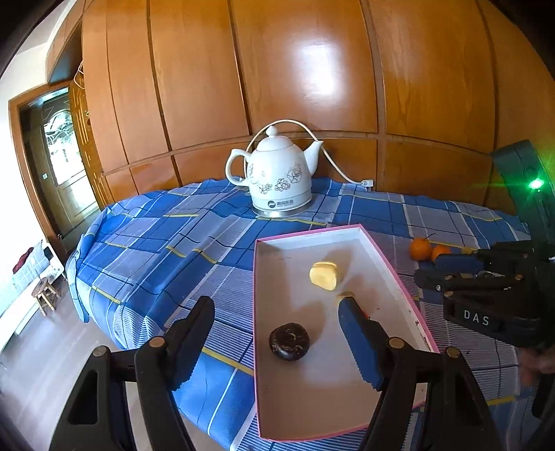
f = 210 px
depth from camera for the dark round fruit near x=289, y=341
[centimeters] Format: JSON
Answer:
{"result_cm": 21}
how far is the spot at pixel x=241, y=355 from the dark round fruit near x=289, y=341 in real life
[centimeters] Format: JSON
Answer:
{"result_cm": 6}
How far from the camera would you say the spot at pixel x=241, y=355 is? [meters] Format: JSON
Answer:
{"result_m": 0.22}
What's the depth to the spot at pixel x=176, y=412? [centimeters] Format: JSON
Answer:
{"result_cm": 4}
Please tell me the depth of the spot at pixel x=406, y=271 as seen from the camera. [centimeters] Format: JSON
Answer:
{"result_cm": 30}
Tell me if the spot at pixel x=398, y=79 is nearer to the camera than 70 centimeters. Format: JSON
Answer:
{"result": true}
